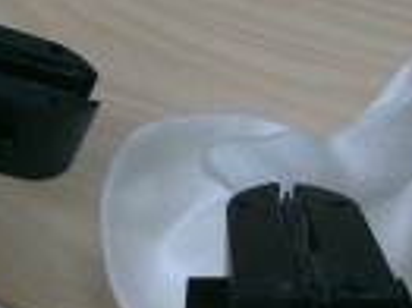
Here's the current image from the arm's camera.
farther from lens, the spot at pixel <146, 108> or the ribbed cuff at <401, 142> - the spot at pixel <146, 108>
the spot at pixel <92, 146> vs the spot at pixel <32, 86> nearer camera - the spot at pixel <32, 86>
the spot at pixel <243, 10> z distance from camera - 0.258 m
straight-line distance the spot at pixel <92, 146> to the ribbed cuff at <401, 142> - 0.120 m
